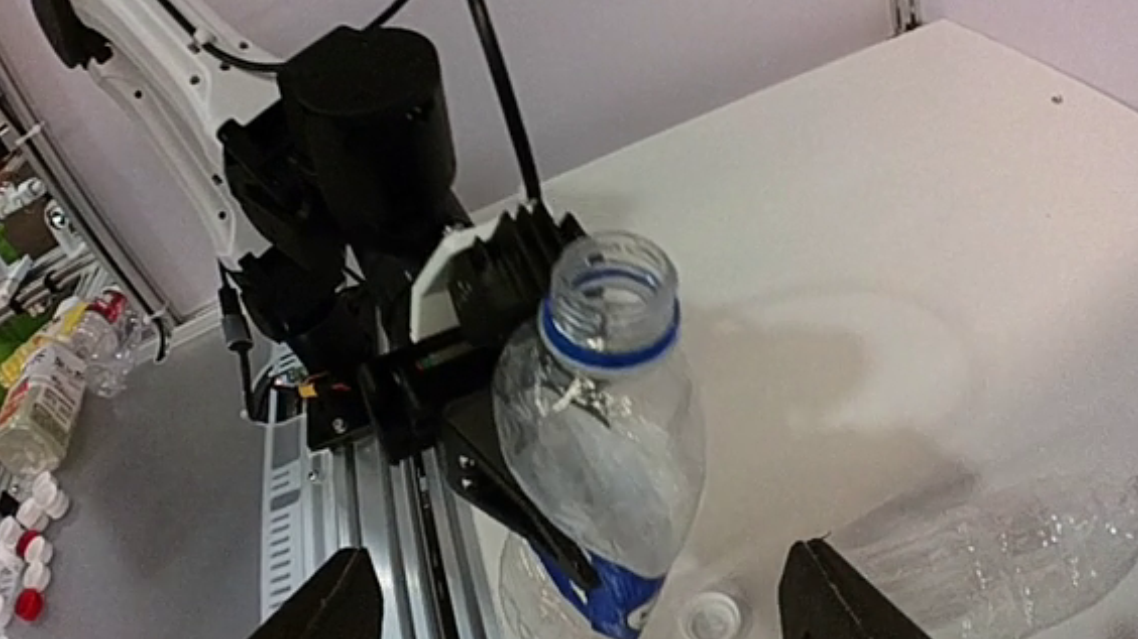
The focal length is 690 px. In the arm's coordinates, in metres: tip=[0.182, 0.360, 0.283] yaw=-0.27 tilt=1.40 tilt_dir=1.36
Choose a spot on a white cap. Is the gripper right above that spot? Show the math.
White cap: at (713, 621)
Going straight down, the gripper lands: below the image
Gap right in the image ≈ -0.010 m
Gap up in the image ≈ 0.098 m
Image right, in the arm's axes = (cos(yaw), sin(yaw)) = (cos(-0.27), sin(-0.27)) = (0.964, -0.267)
Image up, in the arm's axes = (-sin(yaw), cos(yaw)) = (0.267, 0.964)
Move = gap right × image right + gap up × image up = -0.010 × (0.964, -0.267) + 0.098 × (0.267, 0.964) = (0.017, 0.097) m
Target = tip + move = (0.182, 0.360) + (0.017, 0.097) = (0.199, 0.457) m
Distance to move = √(0.017² + 0.097²) = 0.098 m
Lined up (within 0.02 m)? 0.098 ≥ 0.02, so no
